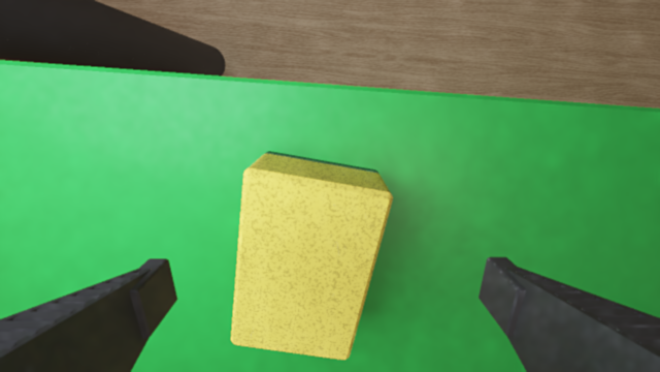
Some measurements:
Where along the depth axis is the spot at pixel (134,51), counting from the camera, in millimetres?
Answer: 413 mm
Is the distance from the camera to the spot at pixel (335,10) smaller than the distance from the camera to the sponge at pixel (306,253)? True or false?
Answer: false
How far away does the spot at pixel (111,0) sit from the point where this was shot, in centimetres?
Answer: 70.8 cm
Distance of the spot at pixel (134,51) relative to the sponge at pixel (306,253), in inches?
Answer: 18.5 in
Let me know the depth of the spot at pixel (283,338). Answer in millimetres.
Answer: 145 mm
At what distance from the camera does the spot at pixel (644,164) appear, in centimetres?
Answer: 15.3 cm
